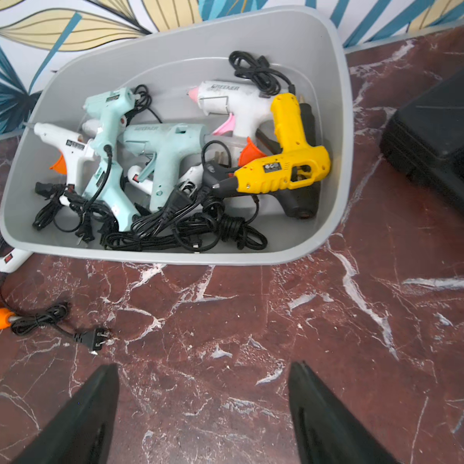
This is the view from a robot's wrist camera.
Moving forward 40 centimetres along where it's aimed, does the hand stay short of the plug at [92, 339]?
nope

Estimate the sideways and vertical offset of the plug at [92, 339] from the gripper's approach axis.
left by 14.8 centimetres and down by 19.4 centimetres

